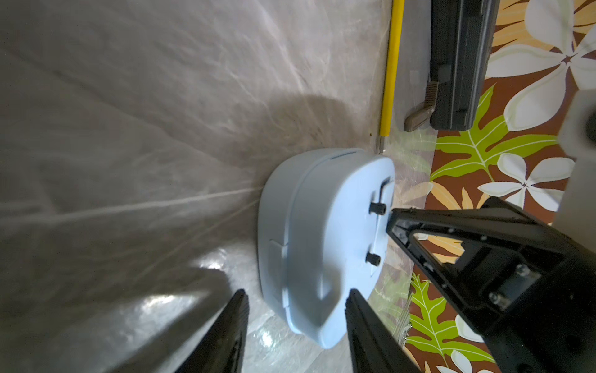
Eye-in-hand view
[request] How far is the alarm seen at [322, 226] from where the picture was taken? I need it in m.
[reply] 0.079
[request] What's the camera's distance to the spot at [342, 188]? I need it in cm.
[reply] 8.2
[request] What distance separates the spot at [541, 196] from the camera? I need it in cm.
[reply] 44.4
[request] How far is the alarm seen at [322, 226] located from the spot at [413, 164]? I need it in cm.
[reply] 33.8
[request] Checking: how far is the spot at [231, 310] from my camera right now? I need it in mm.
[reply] 80
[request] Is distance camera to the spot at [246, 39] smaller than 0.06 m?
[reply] No.
